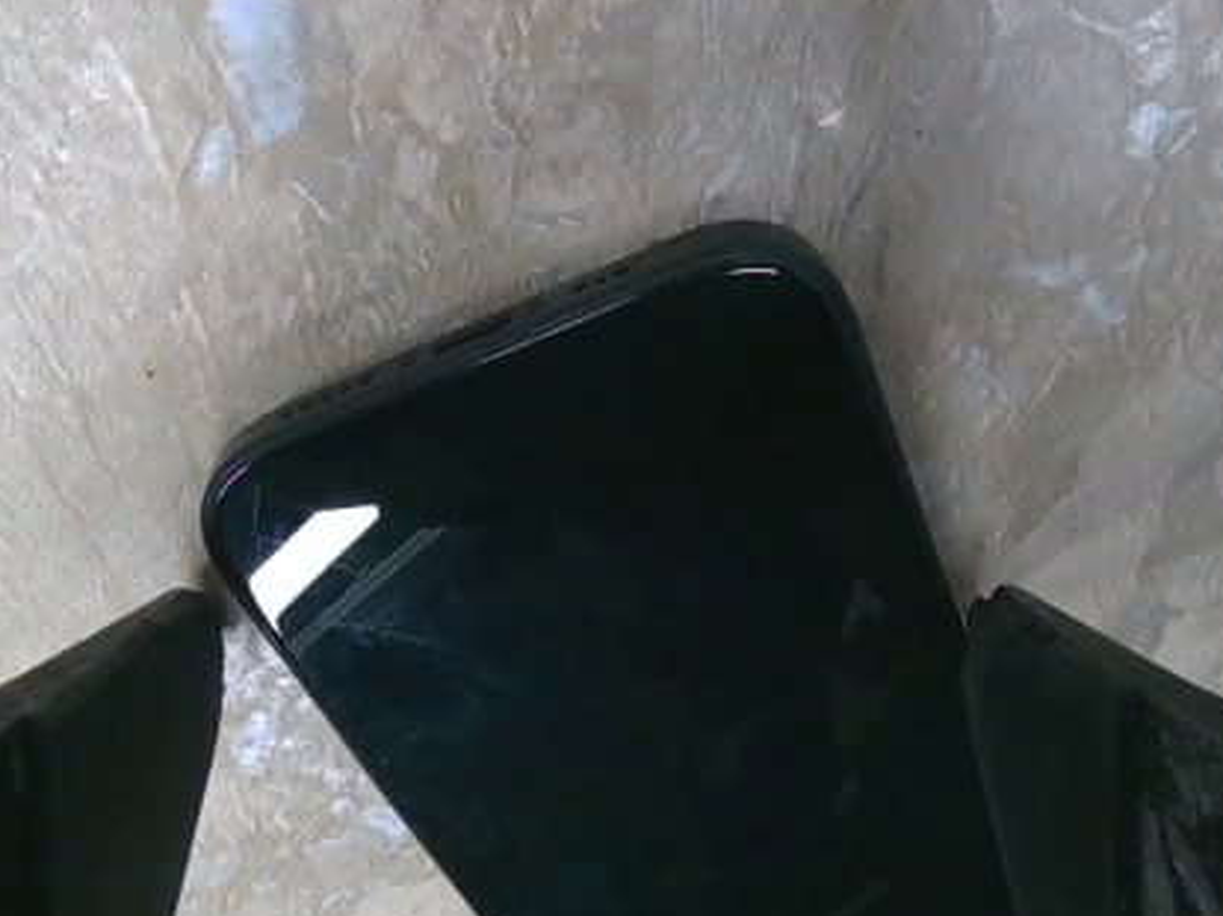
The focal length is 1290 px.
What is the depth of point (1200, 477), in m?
0.146
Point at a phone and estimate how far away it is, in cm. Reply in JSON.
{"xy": [568, 536], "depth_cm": 13.8}
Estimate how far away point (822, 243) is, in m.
0.129
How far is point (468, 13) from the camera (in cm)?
11.5
